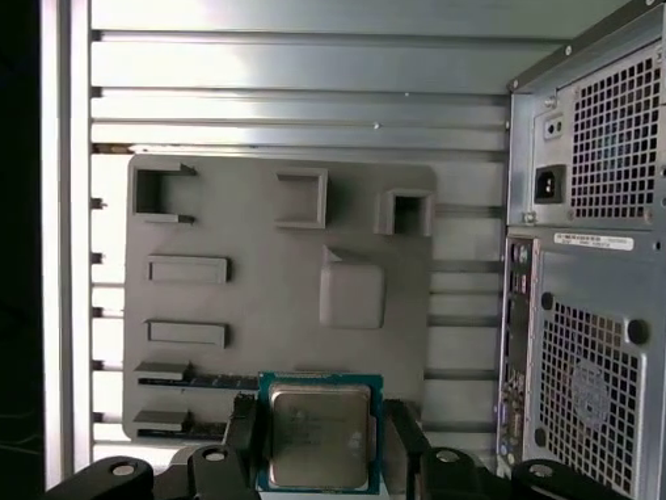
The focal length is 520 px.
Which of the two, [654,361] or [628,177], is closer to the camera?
[654,361]

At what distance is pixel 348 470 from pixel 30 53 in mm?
1322

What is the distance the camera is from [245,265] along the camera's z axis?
0.367 metres

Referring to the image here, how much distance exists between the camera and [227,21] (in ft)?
1.192

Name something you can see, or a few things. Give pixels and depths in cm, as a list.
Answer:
- cpu (320, 435): 15.4 cm
- plate (274, 285): 36.9 cm

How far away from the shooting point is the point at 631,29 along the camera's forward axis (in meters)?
0.241

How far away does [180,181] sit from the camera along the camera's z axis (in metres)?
0.362

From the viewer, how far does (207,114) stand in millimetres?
367

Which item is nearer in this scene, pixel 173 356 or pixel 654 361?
pixel 654 361

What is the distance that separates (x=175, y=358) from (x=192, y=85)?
196mm

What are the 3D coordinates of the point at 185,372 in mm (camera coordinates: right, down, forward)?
(-103, 85, 356)

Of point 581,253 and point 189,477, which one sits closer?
point 189,477

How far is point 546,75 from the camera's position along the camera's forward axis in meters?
0.322

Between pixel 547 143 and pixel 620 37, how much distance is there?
9.9cm

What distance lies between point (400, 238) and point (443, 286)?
0.048 m

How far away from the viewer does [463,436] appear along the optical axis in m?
0.388

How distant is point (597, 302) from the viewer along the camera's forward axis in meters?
0.260

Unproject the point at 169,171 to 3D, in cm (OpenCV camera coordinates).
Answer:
(-10.5, -5.1, 32.9)
